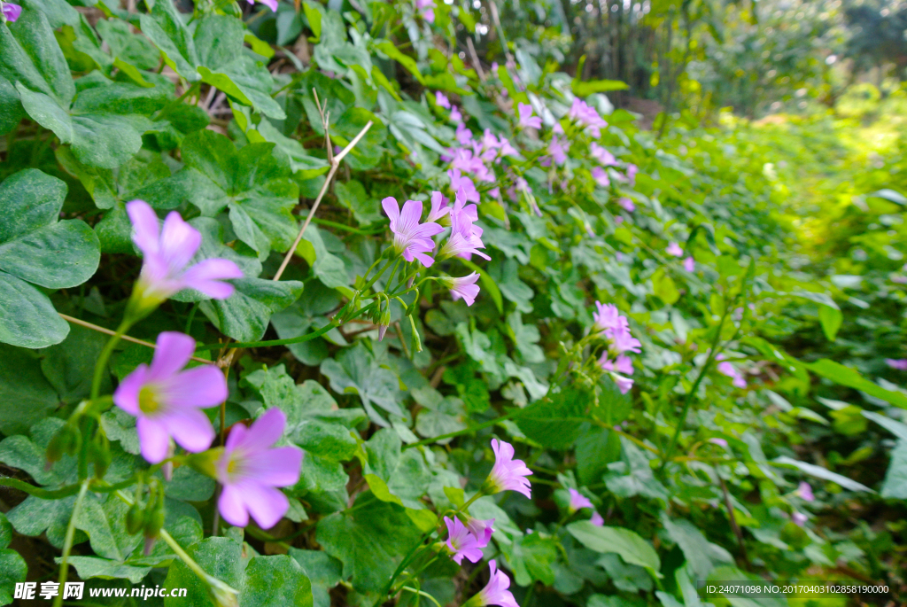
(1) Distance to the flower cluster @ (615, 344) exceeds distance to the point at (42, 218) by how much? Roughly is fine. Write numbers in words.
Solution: twelve centimetres
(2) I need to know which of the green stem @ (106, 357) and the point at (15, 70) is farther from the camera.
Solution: the point at (15, 70)
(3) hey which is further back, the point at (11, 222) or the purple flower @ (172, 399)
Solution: the point at (11, 222)
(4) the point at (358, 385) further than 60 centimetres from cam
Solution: nope
